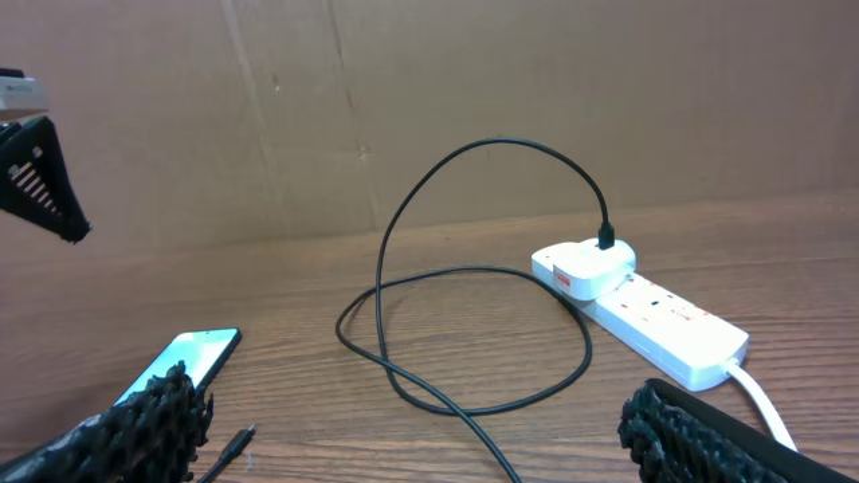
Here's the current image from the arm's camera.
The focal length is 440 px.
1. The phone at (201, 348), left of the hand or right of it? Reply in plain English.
The phone at (201, 348) lies to the gripper's left.
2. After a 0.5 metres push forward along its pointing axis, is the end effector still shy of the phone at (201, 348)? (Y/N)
N
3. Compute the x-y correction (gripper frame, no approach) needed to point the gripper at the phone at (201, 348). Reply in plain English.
Go 0.226 metres left and 0.208 metres down.
